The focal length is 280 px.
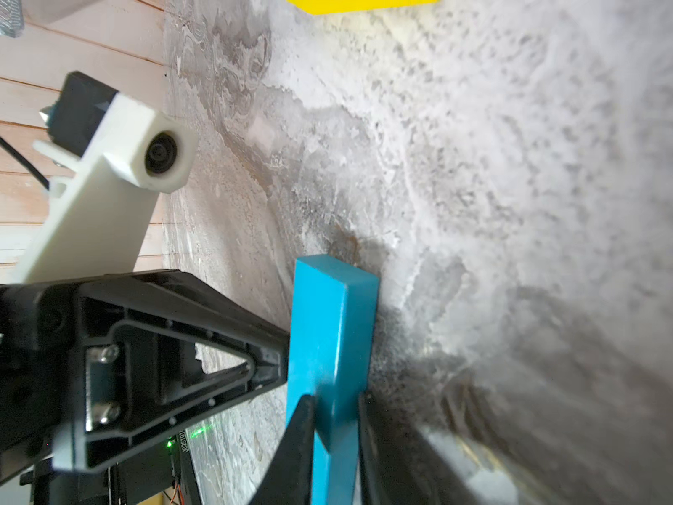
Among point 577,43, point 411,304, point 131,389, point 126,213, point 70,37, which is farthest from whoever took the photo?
point 70,37

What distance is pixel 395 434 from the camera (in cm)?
8.9

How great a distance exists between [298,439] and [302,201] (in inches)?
3.24

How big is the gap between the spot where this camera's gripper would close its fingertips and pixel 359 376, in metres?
0.016

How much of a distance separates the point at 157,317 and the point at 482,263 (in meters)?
0.114

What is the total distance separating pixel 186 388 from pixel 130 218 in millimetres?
78

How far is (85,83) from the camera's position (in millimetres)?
110

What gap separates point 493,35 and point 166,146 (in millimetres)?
129

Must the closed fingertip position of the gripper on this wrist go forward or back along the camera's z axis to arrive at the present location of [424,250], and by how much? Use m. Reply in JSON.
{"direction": "back", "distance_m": 0.020}

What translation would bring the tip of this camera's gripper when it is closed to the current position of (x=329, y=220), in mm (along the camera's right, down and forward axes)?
(-5, -61, 12)

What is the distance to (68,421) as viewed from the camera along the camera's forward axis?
0.096 metres

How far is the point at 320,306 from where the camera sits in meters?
0.089

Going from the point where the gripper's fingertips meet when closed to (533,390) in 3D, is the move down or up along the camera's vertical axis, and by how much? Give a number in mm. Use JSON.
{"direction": "up", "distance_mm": 23}

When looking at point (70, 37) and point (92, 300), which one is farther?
point (70, 37)

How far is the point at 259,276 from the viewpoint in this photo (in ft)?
0.539

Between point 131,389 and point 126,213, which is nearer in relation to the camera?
point 131,389

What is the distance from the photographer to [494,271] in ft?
0.205

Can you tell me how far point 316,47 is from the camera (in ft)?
0.354

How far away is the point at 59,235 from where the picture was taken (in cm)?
11.0

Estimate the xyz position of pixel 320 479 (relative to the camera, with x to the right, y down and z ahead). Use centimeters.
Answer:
(-0.5, 6.8, 9.1)

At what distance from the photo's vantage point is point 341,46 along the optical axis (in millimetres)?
97

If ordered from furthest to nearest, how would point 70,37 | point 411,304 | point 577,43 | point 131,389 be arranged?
1. point 70,37
2. point 131,389
3. point 411,304
4. point 577,43

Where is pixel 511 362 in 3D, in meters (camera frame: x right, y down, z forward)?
(0.038, 0.022, 0.061)

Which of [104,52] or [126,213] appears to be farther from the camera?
[104,52]

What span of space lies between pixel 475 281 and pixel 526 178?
0.023m

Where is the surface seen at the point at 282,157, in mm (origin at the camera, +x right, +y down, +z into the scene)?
(-26, -42, 135)
